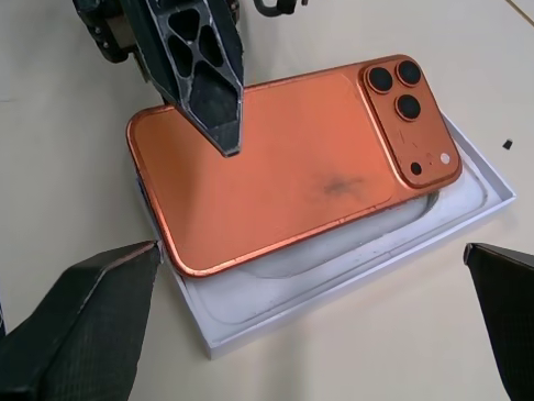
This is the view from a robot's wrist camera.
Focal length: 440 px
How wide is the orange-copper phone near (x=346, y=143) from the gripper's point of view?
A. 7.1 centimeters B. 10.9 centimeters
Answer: A
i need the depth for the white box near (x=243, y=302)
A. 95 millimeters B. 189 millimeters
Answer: B
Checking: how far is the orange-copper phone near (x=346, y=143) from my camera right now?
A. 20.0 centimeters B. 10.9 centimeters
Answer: A
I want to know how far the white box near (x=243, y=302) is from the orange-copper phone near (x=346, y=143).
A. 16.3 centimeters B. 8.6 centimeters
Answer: B
